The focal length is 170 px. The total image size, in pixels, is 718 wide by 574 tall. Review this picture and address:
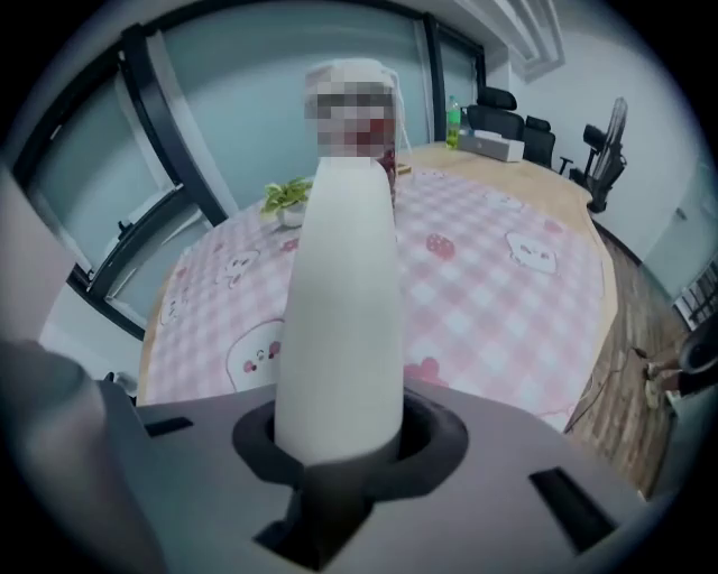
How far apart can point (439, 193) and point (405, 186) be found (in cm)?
7.1

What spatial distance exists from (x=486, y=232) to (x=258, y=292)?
0.979 ft

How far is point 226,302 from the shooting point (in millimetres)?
190

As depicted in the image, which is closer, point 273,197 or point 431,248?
point 431,248

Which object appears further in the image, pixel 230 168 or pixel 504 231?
pixel 230 168

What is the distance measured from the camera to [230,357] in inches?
5.47

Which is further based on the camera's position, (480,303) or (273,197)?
(273,197)

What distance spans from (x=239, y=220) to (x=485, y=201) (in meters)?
0.559

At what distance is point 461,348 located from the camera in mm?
114

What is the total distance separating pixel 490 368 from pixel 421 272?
10.4 cm

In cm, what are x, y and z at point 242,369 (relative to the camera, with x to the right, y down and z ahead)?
(-10.4, 7.3, 12.9)

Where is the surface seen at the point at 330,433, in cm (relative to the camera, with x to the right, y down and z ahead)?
(-1.0, 5.2, 5.0)

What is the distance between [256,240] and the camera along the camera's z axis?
0.277 metres

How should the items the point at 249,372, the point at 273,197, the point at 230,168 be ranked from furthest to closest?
the point at 230,168 → the point at 273,197 → the point at 249,372

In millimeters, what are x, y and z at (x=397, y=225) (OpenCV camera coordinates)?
(55, -86, 220)

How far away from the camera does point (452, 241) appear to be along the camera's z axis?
18.4cm

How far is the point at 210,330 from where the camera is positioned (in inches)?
6.50

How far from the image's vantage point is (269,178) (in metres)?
0.729

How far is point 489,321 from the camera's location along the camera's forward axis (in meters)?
0.120

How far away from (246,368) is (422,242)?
0.746 ft

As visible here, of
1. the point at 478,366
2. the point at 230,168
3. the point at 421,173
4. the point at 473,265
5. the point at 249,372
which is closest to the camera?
the point at 478,366

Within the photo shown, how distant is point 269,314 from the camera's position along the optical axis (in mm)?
164

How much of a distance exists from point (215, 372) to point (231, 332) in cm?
4.6
